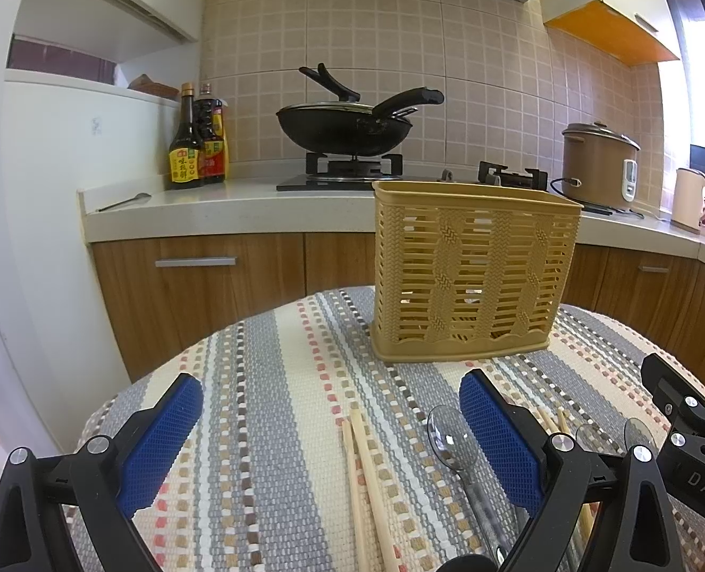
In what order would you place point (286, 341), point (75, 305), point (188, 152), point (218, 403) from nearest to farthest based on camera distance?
point (218, 403), point (286, 341), point (75, 305), point (188, 152)

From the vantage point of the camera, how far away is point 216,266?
479 mm

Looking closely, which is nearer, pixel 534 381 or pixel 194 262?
pixel 534 381

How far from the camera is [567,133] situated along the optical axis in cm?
76.5

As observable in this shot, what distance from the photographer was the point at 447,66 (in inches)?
33.98

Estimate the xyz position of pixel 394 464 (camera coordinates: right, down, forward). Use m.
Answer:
(0.028, 0.111, 0.182)

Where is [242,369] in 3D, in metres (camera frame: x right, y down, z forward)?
(-0.094, 0.073, 0.266)

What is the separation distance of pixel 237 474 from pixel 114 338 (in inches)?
20.95

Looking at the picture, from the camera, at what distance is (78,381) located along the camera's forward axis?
1.310ft

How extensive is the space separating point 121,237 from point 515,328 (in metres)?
0.567

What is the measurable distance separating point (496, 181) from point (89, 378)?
2.779 feet

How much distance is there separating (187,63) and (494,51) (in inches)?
40.62

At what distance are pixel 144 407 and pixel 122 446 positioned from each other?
0.627 feet

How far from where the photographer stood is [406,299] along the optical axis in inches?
10.25

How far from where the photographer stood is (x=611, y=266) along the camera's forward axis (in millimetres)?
523

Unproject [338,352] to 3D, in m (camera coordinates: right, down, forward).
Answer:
(-0.012, 0.061, 0.293)

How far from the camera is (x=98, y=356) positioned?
46.2 centimetres

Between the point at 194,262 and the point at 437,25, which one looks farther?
the point at 437,25

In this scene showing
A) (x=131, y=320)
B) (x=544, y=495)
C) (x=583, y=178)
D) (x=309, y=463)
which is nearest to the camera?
(x=544, y=495)

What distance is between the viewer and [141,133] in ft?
1.891

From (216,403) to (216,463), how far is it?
5.9cm

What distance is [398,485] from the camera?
0.167 m

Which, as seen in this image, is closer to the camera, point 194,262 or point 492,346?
point 492,346
